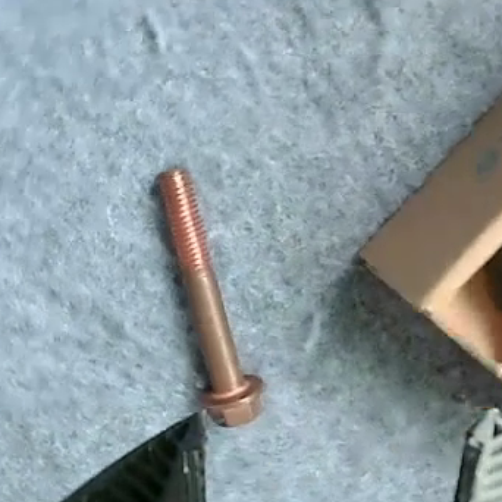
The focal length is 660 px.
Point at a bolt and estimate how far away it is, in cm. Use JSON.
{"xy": [201, 300], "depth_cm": 18.9}
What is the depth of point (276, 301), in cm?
19.8
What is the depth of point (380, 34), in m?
0.18
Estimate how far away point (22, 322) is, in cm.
19.3
